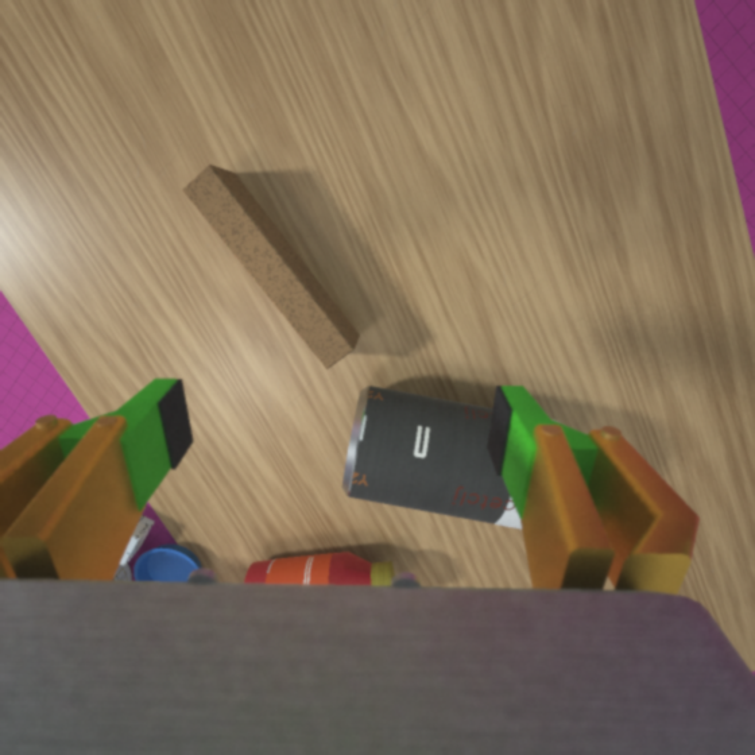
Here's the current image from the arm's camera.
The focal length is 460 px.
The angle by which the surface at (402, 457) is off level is 18°.
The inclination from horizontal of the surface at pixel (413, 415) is 60°.
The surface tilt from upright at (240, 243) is 90°.
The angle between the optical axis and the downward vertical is 18°.
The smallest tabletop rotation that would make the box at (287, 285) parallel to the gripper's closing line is 52°.
